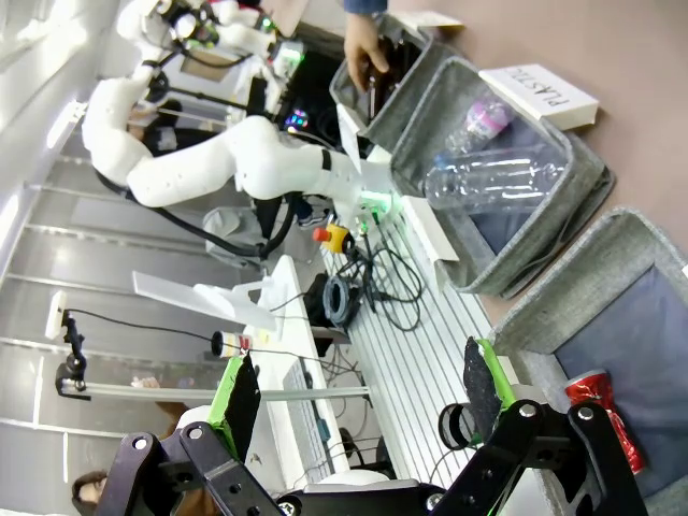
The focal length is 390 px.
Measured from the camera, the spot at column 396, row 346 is 0.90 metres away.
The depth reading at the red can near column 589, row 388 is 0.33 metres.
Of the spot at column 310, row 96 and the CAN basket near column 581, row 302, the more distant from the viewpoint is the spot at column 310, row 96.
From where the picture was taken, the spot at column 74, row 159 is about 3.21 metres away.
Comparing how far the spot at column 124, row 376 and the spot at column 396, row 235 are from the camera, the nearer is the spot at column 396, row 235.
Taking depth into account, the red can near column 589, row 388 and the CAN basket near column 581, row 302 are 0.10 metres apart.
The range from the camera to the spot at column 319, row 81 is 1.75 metres.
